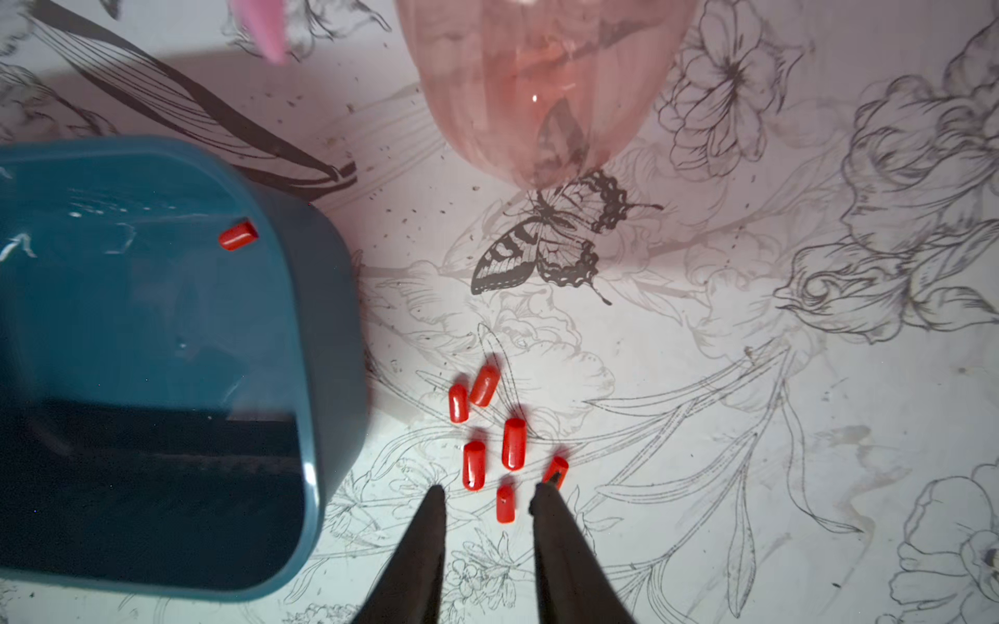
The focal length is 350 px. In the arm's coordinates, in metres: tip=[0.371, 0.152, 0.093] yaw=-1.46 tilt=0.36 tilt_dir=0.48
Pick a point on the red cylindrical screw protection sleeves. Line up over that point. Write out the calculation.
Red cylindrical screw protection sleeves: at (513, 443)
Spot straight below the gripper: (515, 390)
Offset right in the picture ≈ 0.000 m
Offset up in the picture ≈ -0.023 m
Picture right, in the arm's axes = (cos(yaw), sin(yaw)) = (cos(-1.46), sin(-1.46)) = (0.111, -0.994)
Picture up, in the arm's axes = (-sin(yaw), cos(yaw)) = (0.994, 0.111)
Move = offset right × picture right + offset up × picture up = 0.000 × (0.111, -0.994) + (-0.023) × (0.994, 0.111) = (-0.023, -0.003) m
New position = tip + move = (0.371, 0.152) + (-0.023, -0.003) = (0.348, 0.149) m
Length of the move = √((-0.023)² + (-0.003)²) = 0.023 m
Lined up to begin with (within 0.02 m)? 0.023 ≥ 0.02, so no
